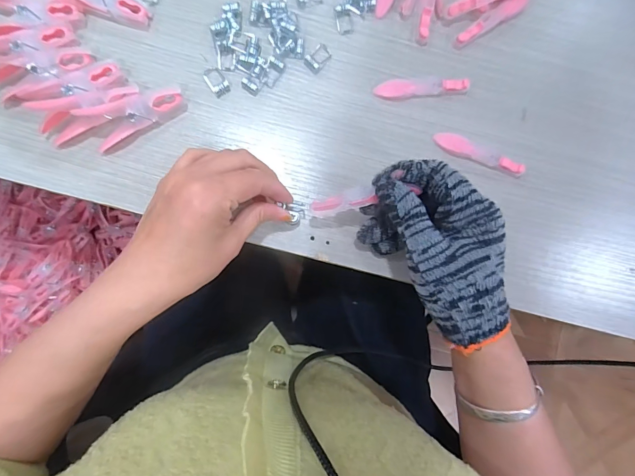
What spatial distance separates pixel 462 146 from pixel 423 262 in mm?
130

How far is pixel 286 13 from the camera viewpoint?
305 mm

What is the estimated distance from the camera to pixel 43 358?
0.761 feet

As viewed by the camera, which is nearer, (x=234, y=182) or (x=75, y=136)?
(x=234, y=182)

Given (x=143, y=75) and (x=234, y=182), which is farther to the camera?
(x=143, y=75)

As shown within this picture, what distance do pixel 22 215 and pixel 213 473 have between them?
68.2cm

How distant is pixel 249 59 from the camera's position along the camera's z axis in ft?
0.989

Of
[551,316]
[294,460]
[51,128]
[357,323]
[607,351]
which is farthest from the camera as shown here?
[607,351]

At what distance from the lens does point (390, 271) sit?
0.299 meters

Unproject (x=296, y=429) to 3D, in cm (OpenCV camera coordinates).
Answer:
(-1.4, 12.3, 22.4)

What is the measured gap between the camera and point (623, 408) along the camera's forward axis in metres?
1.046

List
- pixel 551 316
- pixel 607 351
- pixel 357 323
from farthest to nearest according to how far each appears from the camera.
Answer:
pixel 607 351 → pixel 357 323 → pixel 551 316

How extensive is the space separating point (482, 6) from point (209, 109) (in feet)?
0.797

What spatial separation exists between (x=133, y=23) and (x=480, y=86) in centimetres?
29.5

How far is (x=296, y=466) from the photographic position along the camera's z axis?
200 millimetres

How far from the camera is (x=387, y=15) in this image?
12.50 inches

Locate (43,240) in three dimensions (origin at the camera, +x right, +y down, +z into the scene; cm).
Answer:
(-50.4, 0.6, 63.1)

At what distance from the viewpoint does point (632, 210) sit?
0.316 m

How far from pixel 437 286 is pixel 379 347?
0.625 feet

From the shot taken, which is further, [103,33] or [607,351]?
[607,351]

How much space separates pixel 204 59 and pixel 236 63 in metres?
0.027

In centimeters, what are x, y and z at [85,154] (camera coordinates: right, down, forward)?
(-19.1, -6.8, 28.7)

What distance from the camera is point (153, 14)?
0.979 feet
